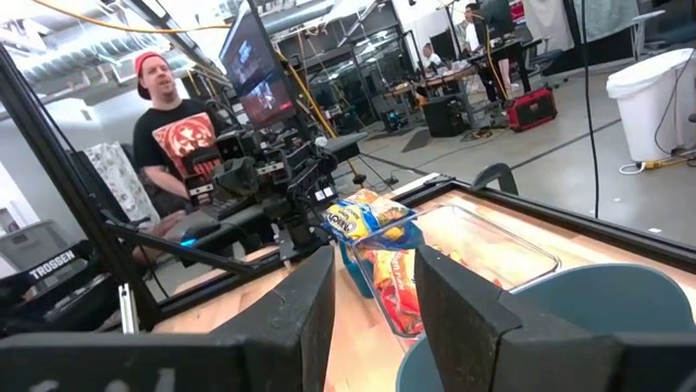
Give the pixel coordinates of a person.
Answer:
[175, 131]

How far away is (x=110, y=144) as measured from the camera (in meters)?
4.212

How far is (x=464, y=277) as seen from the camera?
82 mm

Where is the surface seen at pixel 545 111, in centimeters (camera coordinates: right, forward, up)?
(214.8, 378.7, 93.9)

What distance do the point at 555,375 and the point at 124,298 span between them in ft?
2.663

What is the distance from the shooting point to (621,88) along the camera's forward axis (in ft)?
7.039

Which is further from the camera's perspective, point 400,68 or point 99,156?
point 400,68

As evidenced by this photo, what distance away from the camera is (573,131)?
10.648 ft

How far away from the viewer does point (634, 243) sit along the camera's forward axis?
41.2 centimetres

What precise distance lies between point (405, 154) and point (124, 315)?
4412 mm

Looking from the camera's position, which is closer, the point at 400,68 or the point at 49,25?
the point at 49,25

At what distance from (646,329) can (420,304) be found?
22.8 cm

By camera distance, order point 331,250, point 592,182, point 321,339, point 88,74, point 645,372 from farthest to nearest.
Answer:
1. point 88,74
2. point 592,182
3. point 331,250
4. point 321,339
5. point 645,372

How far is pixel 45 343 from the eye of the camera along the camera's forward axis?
3.4cm

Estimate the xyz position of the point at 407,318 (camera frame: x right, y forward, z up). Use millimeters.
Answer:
(67, 389, -132)

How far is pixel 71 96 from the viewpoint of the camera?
4.082 m

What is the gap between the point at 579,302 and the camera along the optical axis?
0.812 feet

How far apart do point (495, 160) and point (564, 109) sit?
1.435 meters
